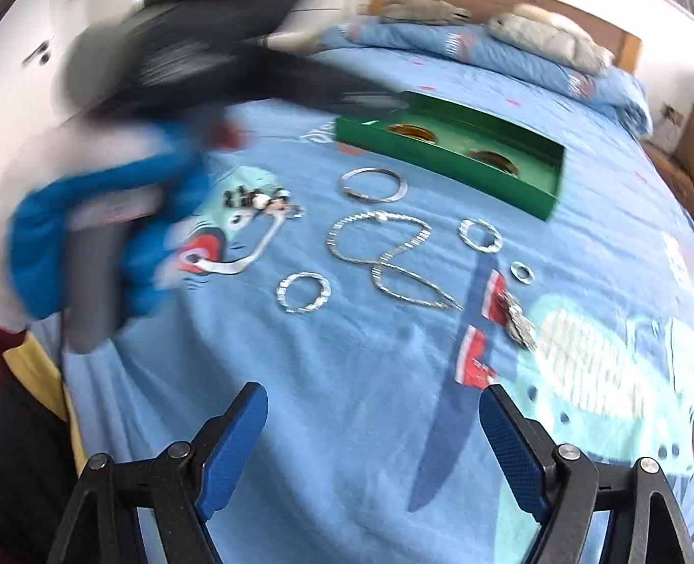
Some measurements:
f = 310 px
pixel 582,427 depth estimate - 15.8 centimetres
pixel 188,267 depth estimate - 27.1 centimetres
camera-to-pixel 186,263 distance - 27.4 centimetres
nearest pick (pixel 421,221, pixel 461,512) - Pixel 461,512
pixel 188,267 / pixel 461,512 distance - 29.5 centimetres
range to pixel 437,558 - 11.9 centimetres
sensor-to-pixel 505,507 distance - 13.4 centimetres
